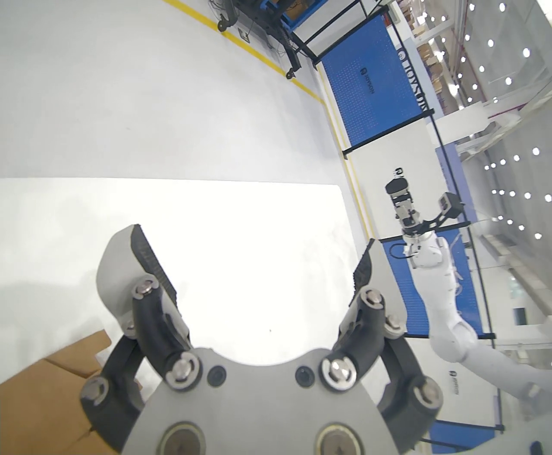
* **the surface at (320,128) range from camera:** 9 feet
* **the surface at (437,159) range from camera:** 8 feet
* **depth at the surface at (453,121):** 10 feet
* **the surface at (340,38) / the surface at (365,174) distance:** 7 feet
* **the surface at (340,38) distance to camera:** 10 feet
